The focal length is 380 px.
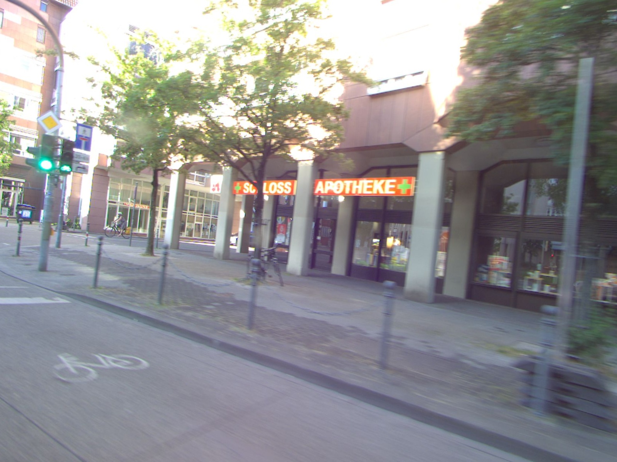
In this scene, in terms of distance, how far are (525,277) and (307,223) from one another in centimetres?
735

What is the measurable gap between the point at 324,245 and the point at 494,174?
7344mm

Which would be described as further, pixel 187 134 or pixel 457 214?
pixel 457 214

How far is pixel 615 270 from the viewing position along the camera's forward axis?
10.6 metres

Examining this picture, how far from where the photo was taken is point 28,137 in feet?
121

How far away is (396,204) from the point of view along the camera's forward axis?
76.0 feet

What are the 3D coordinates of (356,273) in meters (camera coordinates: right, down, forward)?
(2.01, 1.73, 15.85)

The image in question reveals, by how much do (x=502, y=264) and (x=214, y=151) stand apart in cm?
959

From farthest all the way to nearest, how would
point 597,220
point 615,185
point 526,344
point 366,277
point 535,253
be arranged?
point 366,277, point 535,253, point 526,344, point 597,220, point 615,185

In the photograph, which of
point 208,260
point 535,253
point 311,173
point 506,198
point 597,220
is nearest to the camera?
point 597,220

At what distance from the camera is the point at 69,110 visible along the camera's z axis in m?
12.6

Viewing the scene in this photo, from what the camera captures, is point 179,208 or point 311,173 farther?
point 179,208

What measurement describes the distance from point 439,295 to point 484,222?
2768 mm

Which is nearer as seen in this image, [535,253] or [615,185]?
[615,185]

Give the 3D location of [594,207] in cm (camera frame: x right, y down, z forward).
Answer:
(433, -34, 582)

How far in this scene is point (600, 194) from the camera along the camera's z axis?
19.1 feet

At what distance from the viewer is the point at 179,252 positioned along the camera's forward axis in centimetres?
1949

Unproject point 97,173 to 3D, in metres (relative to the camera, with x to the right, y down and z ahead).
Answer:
(-16.44, -4.29, 29.58)

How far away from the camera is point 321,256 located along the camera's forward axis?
17.2m

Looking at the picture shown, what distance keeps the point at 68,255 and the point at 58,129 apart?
519 centimetres

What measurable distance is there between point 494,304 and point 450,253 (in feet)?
6.85

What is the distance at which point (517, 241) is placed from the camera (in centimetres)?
1177

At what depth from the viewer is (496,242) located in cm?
1271
